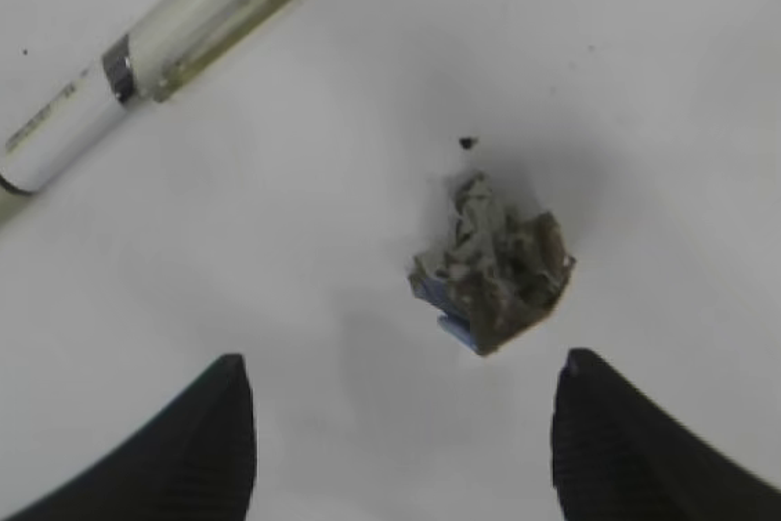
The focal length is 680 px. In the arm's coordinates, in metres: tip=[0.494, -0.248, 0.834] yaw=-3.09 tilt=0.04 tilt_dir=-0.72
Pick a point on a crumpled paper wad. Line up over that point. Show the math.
Crumpled paper wad: pixel (494, 277)
Where the gripper would land: (401, 257)
Offset right in the image ≈ 0.019 m
Offset up in the image ≈ 0.008 m (measured in the arm's xy plane; from this camera angle, the point appears below the landing spot)
Image right, in the arm's axes = (cos(yaw), sin(yaw)) = (cos(-3.09), sin(-3.09)) = (-0.999, -0.052)
Image up, in the arm's axes = (-sin(yaw), cos(yaw)) = (0.052, -0.999)
Move = offset right × image right + offset up × image up = 0.019 × (-0.999, -0.052) + 0.008 × (0.052, -0.999) = (-0.019, -0.009) m
New position = tip + move = (0.494, -0.248) + (-0.019, -0.009) = (0.475, -0.257) m
Length of the move = √((-0.019)² + (-0.009)²) = 0.021 m
Already lined up (within 0.02 m)? 0.021 ≥ 0.02, so no
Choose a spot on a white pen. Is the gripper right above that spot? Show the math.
White pen: pixel (143, 55)
Where the gripper would land: (401, 257)
Offset right in the image ≈ -0.054 m
Offset up in the image ≈ 0.049 m
Image right, in the arm's axes = (cos(yaw), sin(yaw)) = (cos(-3.09), sin(-3.09)) = (-0.999, -0.052)
Image up, in the arm's axes = (-sin(yaw), cos(yaw)) = (0.052, -0.999)
Move = offset right × image right + offset up × image up = -0.054 × (-0.999, -0.052) + 0.049 × (0.052, -0.999) = (0.056, -0.046) m
New position = tip + move = (0.494, -0.248) + (0.056, -0.046) = (0.550, -0.294) m
Length of the move = √(0.056² + (-0.046)²) = 0.072 m
Lined up (within 0.02 m)? 0.072 ≥ 0.02, so no
